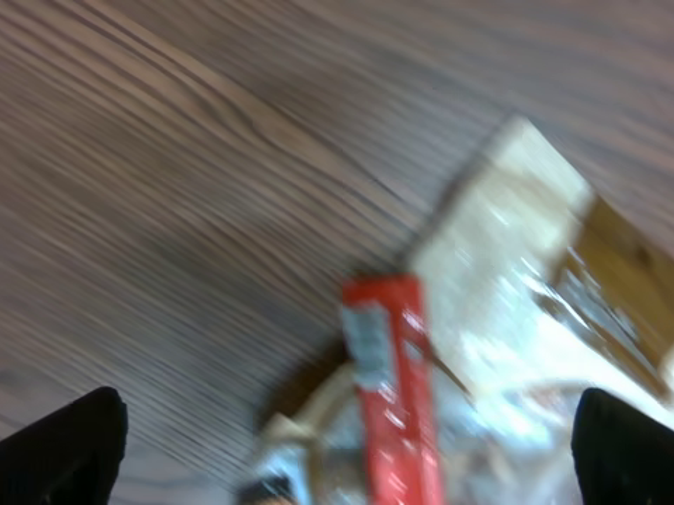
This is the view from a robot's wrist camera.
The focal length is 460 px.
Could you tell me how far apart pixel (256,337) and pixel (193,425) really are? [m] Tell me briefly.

It's about 0.052 m.

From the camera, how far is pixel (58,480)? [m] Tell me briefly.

About 0.076 m from the camera.

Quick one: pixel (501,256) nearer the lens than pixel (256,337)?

yes

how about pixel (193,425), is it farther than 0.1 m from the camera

yes

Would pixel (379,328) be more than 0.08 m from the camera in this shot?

yes

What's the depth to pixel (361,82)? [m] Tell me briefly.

0.191 m.

